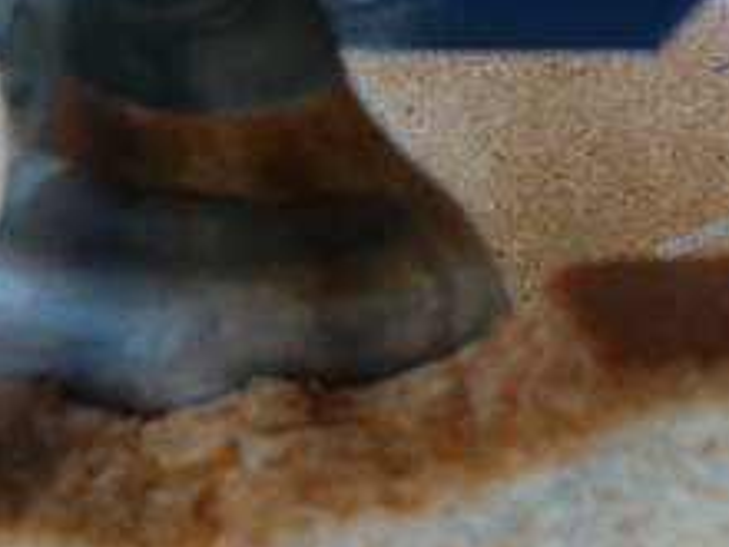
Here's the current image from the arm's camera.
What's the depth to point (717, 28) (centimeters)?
21.7cm

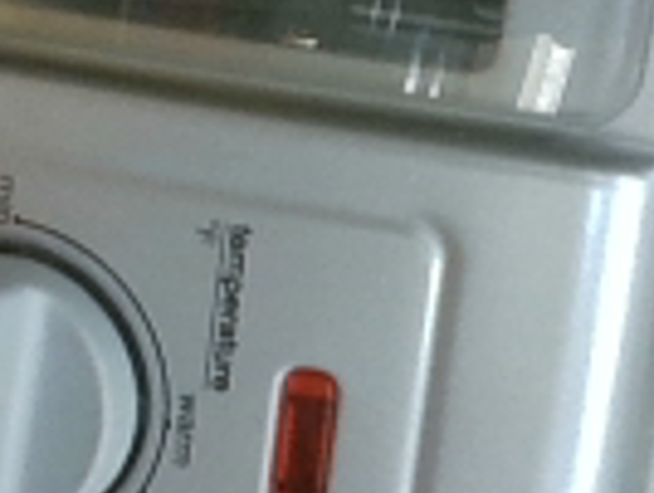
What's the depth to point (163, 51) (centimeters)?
18.5cm

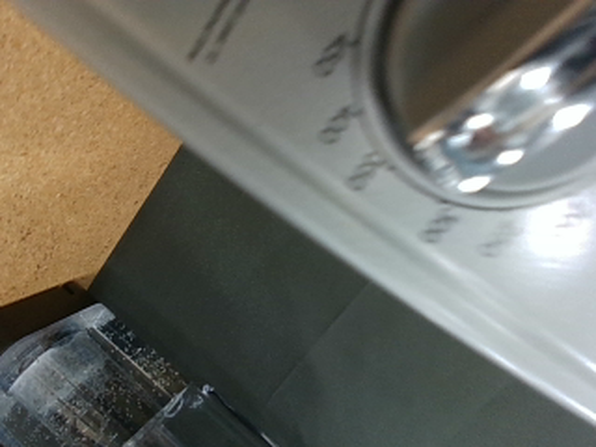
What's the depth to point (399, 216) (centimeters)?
8.8cm

